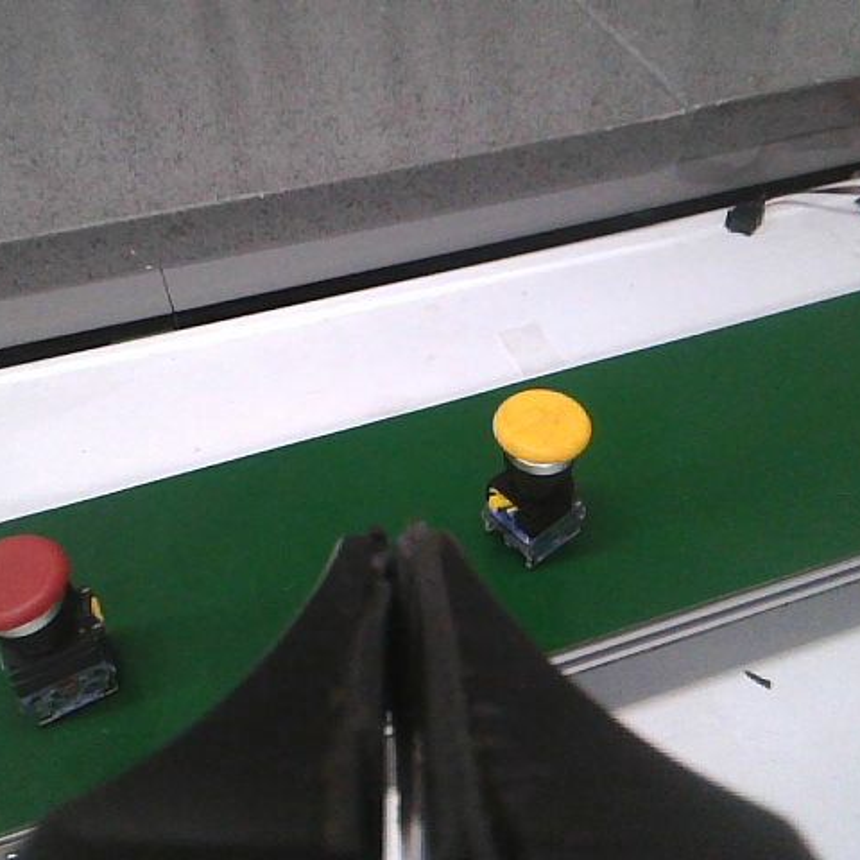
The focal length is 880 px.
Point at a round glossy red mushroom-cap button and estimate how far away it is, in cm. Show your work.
Pixel: (11, 583)
Edge pixels: (11, 536), (11, 633)
Apparent size = 633 − 536 = 97 px
Actual size ≈ 3.5 cm
Distance = focal length × actual size / apparent size = 880 × 3.5 / 97 = 31.8 cm
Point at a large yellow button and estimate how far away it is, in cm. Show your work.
Pixel: (541, 425)
Edge pixels: (493, 426), (590, 426)
Apparent size = 590 − 493 = 97 px
Actual size ≈ 3.7 cm
Distance = focal length × actual size / apparent size = 880 × 3.7 / 97 = 33.6 cm
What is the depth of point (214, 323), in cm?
61.5
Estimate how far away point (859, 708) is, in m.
0.399
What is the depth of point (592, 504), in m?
0.402
